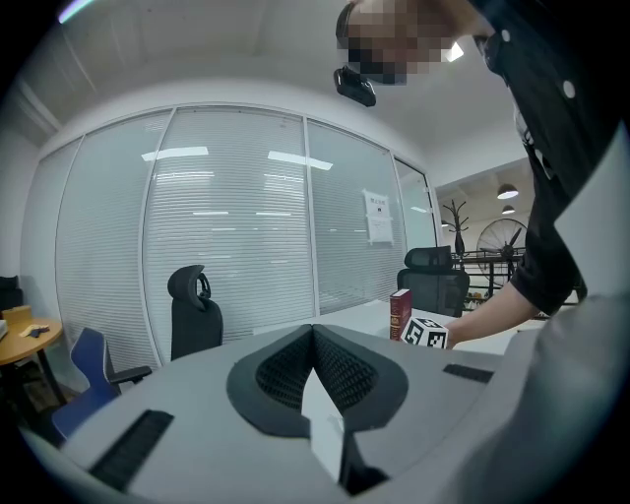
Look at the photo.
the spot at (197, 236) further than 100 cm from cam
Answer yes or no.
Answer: No.
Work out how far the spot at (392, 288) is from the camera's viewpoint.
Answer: Approximately 129.9 cm.
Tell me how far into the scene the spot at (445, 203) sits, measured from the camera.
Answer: Approximately 218.5 cm.
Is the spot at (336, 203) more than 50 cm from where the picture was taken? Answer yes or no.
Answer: Yes.
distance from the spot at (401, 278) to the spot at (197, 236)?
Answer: Approximately 141.3 cm.
